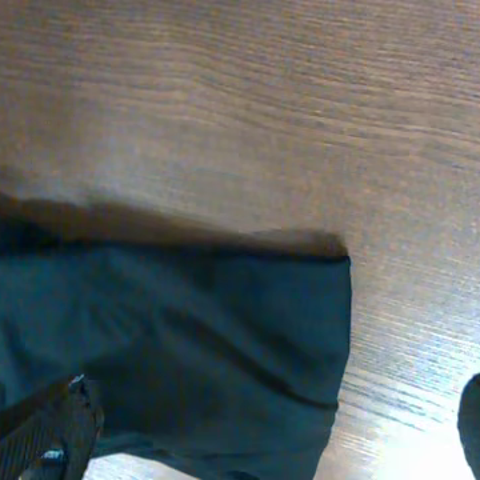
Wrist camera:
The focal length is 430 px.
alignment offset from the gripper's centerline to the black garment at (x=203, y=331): Left: 0.047 meters and down: 0.094 meters
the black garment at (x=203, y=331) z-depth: 0.272 meters
